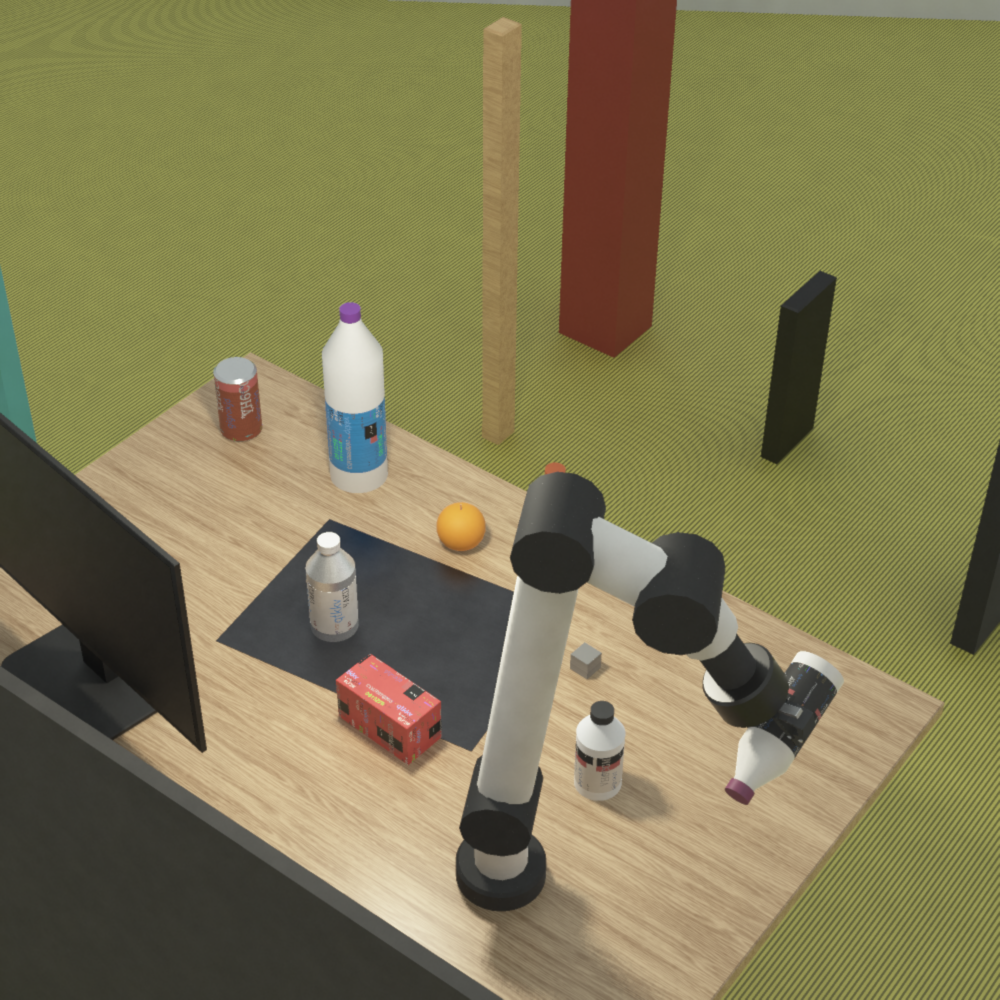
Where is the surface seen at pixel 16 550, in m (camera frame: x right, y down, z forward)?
(-0.649, 0.068, 2.489)

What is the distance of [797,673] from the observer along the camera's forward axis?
202.2 cm

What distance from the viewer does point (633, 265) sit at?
4299mm

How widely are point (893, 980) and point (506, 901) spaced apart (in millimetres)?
1172

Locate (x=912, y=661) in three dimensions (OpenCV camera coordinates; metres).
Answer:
(0.820, 0.321, 3.690)

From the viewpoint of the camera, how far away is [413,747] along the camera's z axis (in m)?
2.40

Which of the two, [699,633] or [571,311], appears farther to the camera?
[571,311]

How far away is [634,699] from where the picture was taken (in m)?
2.50

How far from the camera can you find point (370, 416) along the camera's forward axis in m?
2.72

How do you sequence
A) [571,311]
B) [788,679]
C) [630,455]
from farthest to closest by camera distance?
1. [571,311]
2. [630,455]
3. [788,679]

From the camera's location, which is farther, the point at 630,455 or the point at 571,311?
the point at 571,311

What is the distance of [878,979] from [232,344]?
7.169ft

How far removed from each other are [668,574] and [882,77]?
396.3cm

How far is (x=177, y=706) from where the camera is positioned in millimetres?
2312

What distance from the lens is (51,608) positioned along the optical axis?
8.181 feet

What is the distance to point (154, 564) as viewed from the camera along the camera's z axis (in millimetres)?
2151

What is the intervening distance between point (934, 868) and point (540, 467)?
50.76 inches
